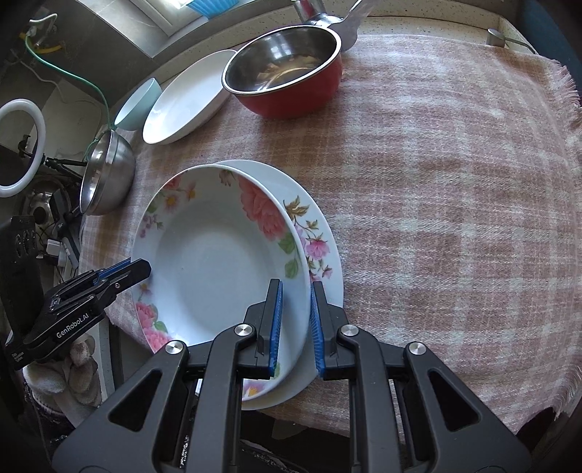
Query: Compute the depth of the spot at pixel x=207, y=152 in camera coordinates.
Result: 229 mm
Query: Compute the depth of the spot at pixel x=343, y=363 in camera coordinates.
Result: 66 mm
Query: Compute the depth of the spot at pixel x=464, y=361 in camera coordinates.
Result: 105 mm
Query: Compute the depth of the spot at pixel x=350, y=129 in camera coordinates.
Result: 172 mm
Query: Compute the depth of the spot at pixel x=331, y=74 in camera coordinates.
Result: 142 mm
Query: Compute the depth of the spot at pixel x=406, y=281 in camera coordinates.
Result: 136 mm
